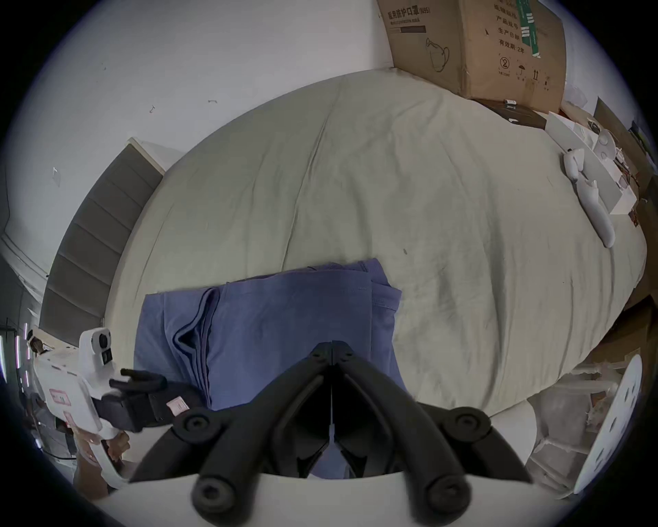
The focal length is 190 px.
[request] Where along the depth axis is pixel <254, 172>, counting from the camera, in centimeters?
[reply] 34.8 centimeters
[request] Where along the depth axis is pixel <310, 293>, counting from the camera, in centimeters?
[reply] 18.3 centimeters
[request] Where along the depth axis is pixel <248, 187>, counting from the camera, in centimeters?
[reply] 32.3 centimeters
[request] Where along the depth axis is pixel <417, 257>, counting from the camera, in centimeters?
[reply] 17.8 centimeters
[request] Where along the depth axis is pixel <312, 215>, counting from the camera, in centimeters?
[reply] 24.1 centimeters
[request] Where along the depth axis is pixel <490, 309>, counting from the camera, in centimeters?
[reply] 13.4 centimeters
